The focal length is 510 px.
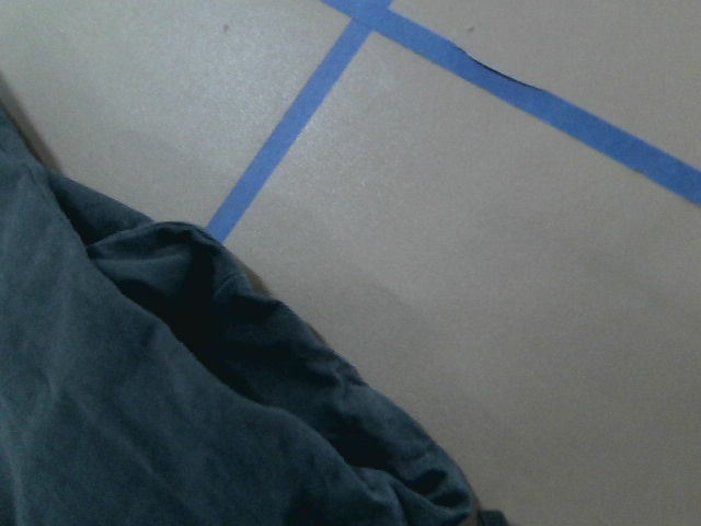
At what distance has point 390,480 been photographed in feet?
0.511

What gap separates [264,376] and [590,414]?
106 millimetres

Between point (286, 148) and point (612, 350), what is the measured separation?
133 mm

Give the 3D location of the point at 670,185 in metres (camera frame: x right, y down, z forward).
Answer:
(0.100, -0.024, 0.158)

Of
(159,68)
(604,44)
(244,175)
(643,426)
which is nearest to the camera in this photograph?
(643,426)

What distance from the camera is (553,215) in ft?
0.544

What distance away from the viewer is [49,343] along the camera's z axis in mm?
174

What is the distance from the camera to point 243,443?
15.5cm

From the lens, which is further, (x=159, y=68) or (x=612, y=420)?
(x=159, y=68)

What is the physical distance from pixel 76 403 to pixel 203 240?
67 mm

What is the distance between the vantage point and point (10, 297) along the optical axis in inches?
7.39

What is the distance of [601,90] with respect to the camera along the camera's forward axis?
0.552 ft

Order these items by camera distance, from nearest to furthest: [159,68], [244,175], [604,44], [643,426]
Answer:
[643,426] → [604,44] → [244,175] → [159,68]

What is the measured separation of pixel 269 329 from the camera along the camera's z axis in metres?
0.176

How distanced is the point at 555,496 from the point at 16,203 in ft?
0.702

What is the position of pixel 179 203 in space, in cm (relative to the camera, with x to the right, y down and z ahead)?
(-7.0, -2.3, 20.4)

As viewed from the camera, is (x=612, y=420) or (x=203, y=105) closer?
(x=612, y=420)

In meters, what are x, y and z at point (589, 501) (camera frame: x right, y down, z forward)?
(0.071, 0.071, 0.150)

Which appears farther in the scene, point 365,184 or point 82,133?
point 82,133

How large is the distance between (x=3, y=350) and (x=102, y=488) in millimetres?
69

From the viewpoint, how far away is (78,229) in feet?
0.641

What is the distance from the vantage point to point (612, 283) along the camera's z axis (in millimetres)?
158

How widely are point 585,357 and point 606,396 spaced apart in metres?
0.012
